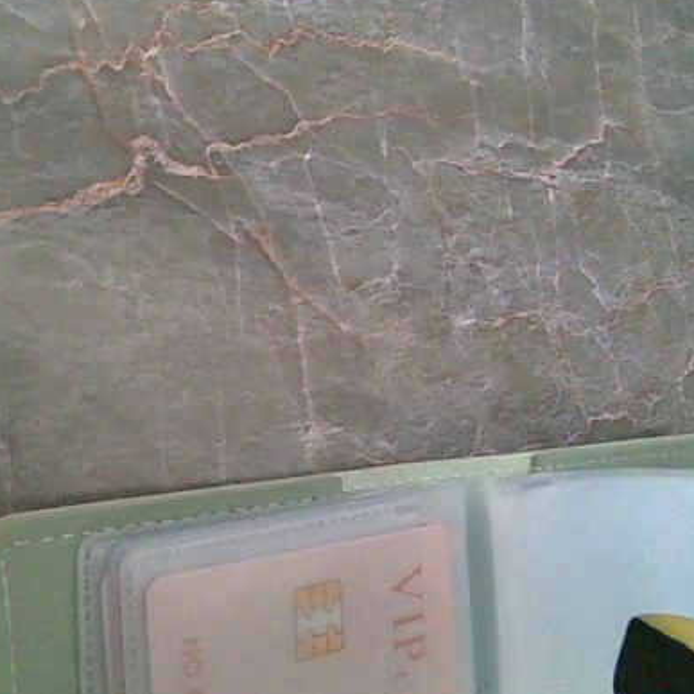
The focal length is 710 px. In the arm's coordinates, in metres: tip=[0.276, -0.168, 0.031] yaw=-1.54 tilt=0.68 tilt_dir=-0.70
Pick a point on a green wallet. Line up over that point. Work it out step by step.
Green wallet: at (27, 553)
Spot straight below the gripper: (228, 628)
Offset right in the image ≈ -0.027 m
Offset up in the image ≈ 0.012 m
Image right, in the arm's axes = (cos(yaw), sin(yaw)) = (cos(-1.54), sin(-1.54)) = (0.031, -1.000)
Image up, in the arm's axes = (-sin(yaw), cos(yaw)) = (1.000, 0.031)
Move = offset right × image right + offset up × image up = -0.027 × (0.031, -1.000) + 0.012 × (1.000, 0.031) = (0.011, 0.027) m
Goal = tip + move = (0.276, -0.168) + (0.011, 0.027) = (0.287, -0.141) m
Length of the move = √(0.011² + 0.027²) = 0.029 m
Lined up already (within 0.02 m)? 0.029 ≥ 0.02, so no
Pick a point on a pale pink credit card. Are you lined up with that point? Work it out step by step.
Pale pink credit card: at (307, 685)
Spot straight below the gripper: (228, 628)
Offset right in the image ≈ 0.013 m
Offset up in the image ≈ -0.010 m
Image right, in the arm's axes = (cos(yaw), sin(yaw)) = (cos(-1.54), sin(-1.54)) = (0.031, -1.000)
Image up, in the arm's axes = (-sin(yaw), cos(yaw)) = (1.000, 0.031)
Move = offset right × image right + offset up × image up = 0.013 × (0.031, -1.000) + (-0.010) × (1.000, 0.031) = (-0.010, -0.013) m
Goal = tip + move = (0.276, -0.168) + (-0.010, -0.013) = (0.266, -0.181) m
Length of the move = √((-0.010)² + (-0.013)²) = 0.016 m
Lined up (within 0.02 m)? 0.016 < 0.02, so yes
